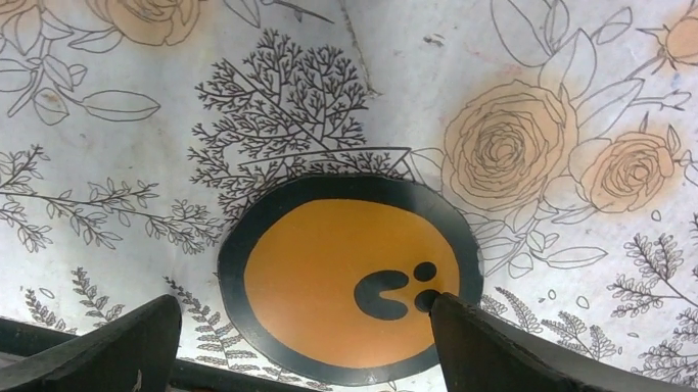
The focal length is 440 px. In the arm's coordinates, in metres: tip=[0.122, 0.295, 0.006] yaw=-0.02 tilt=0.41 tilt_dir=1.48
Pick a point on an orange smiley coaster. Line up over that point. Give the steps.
Orange smiley coaster: at (344, 250)
Spot straight below the gripper: (306, 301)
Error right in the picture ≈ 0.013 m
Error up in the picture ≈ 0.018 m
Picture right, in the arm's axes = (cos(yaw), sin(yaw)) = (cos(-0.02), sin(-0.02)) = (1.000, -0.020)
Picture up, in the arm's axes = (-sin(yaw), cos(yaw)) = (0.020, 1.000)
Move = error right × picture right + error up × picture up = 0.013 × (1.000, -0.020) + 0.018 × (0.020, 1.000) = (0.013, 0.018) m
Target = tip + move = (0.122, 0.295) + (0.013, 0.018) = (0.135, 0.313) m
Distance to move = √(0.013² + 0.018²) = 0.022 m
Lined up before moving (within 0.02 m)? 0.022 ≥ 0.02, so no
